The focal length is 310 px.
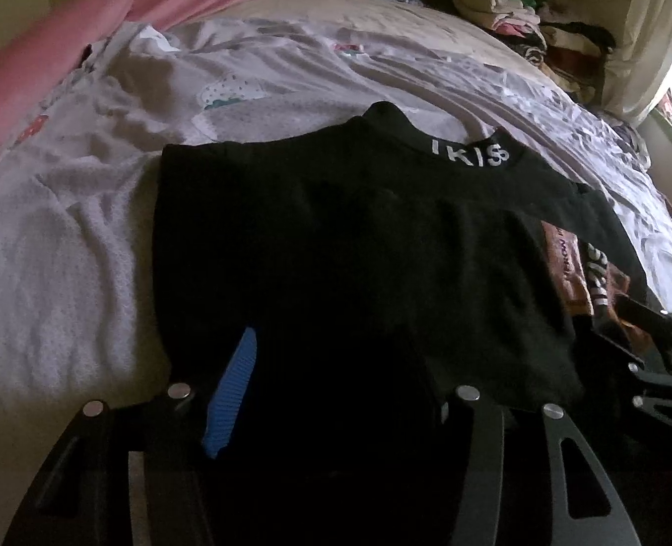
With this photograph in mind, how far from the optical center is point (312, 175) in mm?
164

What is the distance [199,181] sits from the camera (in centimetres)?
13.8

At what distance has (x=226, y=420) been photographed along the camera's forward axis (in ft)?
0.237

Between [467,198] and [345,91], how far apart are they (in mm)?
169

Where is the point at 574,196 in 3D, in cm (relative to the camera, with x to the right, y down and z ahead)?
(23.1, -6.9, 22.1)

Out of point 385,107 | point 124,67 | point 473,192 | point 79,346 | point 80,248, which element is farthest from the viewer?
point 124,67

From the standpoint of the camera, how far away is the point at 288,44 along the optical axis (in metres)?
0.296

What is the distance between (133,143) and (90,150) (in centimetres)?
5.9

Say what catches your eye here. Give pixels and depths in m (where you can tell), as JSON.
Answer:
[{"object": "small black sweater", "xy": [346, 251], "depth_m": 0.135}, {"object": "pale printed sheet", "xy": [48, 266]}]

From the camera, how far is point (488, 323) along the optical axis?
132mm

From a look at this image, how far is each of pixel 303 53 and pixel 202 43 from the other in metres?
0.189

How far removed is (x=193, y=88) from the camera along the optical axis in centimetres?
21.1

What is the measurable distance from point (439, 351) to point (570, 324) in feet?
0.311

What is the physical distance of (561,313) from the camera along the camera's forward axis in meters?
0.140

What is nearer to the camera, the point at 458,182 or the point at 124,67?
the point at 458,182

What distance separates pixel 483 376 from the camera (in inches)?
4.68

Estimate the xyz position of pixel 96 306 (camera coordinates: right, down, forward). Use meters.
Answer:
(-0.116, 0.018, 0.114)

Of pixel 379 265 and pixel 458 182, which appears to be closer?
pixel 379 265
